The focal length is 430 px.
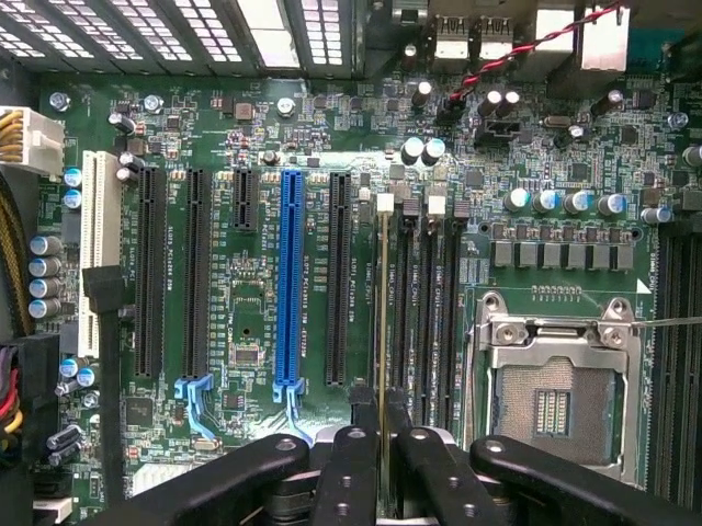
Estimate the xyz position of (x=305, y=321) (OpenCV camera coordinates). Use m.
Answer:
(-0.019, 0.023, 0.190)

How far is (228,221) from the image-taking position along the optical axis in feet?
0.623

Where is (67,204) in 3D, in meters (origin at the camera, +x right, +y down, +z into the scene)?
(-0.120, -0.027, 0.182)

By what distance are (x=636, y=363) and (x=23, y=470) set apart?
0.256 metres

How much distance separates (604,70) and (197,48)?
6.08 inches

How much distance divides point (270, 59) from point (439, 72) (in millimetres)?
72

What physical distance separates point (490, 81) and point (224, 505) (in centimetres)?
18.3

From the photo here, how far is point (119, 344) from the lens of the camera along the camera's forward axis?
179mm

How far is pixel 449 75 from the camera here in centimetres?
18.5

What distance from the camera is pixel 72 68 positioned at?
0.609ft

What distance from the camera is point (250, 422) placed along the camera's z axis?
0.627 feet

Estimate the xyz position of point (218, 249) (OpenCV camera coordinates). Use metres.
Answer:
(-0.058, -0.008, 0.190)

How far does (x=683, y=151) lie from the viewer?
0.614ft

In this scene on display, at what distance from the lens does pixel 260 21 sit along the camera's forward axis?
14.8 centimetres

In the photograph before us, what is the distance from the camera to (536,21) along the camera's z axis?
0.161m

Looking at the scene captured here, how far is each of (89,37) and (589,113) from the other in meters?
0.205

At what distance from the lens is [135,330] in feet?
0.596

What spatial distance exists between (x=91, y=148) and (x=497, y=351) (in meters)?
0.198
